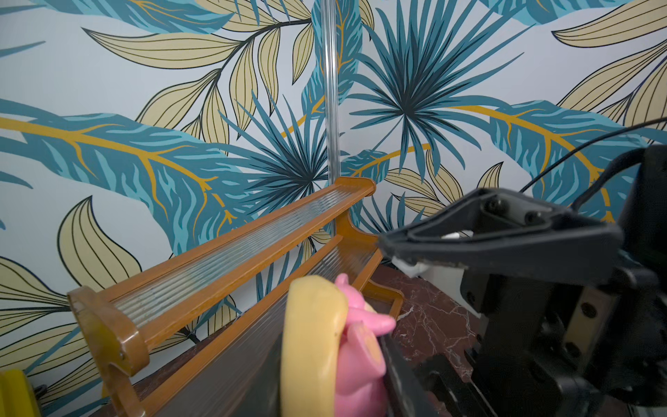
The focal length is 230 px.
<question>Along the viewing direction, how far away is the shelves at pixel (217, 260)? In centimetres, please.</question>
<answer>26.7</answer>
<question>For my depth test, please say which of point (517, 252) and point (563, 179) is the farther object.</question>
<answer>point (563, 179)</answer>
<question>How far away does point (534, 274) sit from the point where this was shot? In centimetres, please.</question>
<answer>8.7</answer>
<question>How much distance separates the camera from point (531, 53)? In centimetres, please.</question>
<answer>47.7</answer>
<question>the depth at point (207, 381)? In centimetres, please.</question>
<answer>28.1</answer>
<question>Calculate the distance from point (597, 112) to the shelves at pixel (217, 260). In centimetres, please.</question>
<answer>69.7</answer>
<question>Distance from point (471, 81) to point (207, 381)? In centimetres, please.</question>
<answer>72.4</answer>
